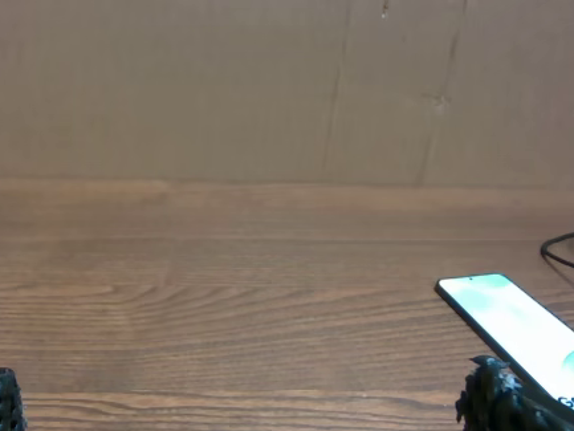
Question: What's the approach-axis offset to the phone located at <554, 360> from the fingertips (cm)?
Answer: 18.1cm forward.

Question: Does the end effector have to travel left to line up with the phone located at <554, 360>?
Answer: No

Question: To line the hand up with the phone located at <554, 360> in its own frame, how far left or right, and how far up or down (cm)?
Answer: 24.7cm right, then 15.3cm down.

